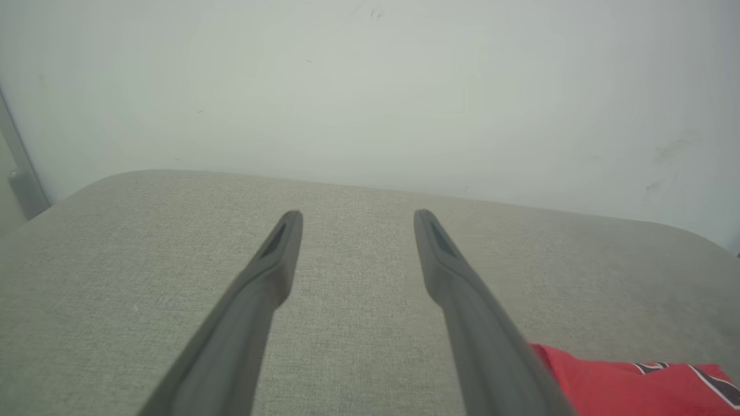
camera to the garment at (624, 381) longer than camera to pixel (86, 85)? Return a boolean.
False
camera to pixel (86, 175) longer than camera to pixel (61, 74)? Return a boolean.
True
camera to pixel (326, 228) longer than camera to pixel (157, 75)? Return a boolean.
False
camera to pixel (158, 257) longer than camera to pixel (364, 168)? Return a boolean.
False
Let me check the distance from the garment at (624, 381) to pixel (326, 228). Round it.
Roughly 31 cm
